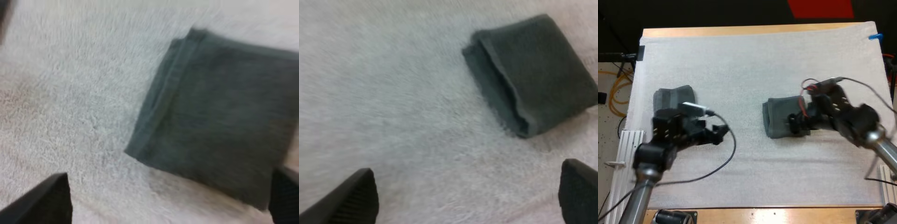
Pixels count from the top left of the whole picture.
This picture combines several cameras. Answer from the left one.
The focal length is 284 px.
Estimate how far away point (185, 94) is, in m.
0.296
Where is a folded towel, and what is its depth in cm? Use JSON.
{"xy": [219, 135], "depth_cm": 28.0}
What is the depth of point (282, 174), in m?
0.096
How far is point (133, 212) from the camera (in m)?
0.297
